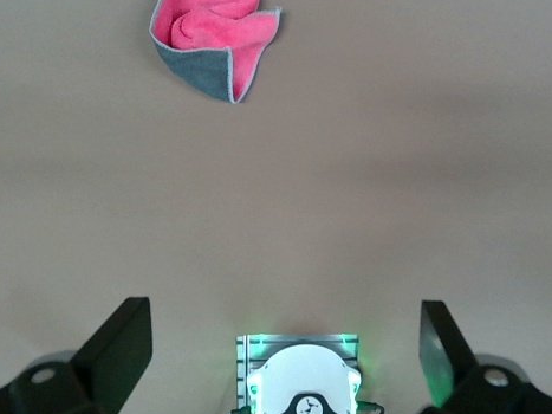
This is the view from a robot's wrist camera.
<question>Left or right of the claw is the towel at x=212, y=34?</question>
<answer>Left.</answer>
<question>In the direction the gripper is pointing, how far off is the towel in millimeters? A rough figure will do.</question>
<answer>376 millimetres.</answer>
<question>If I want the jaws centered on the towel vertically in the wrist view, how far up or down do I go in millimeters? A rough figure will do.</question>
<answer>Up by 141 millimetres.</answer>
